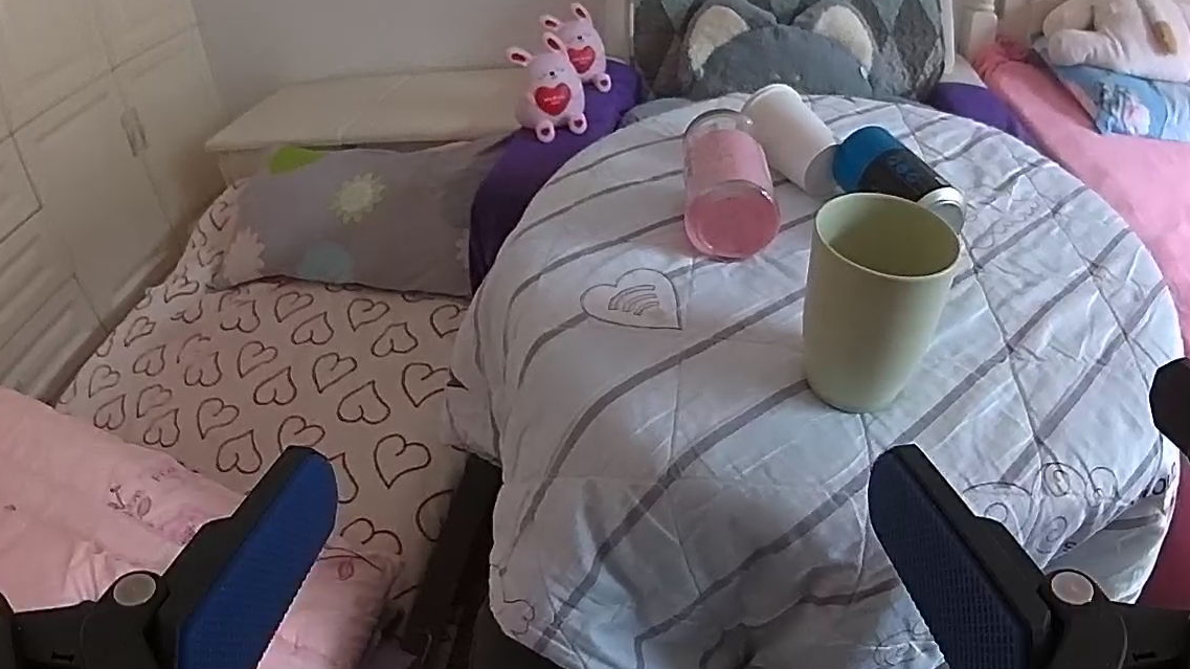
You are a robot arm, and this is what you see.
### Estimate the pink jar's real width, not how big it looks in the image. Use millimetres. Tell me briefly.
Looks like 62 mm.

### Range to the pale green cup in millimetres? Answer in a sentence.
I'd estimate 284 mm.

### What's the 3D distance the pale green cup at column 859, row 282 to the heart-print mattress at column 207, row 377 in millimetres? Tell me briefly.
Best guess: 1134 mm.

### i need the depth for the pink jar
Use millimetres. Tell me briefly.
Roughly 445 mm from the viewpoint.

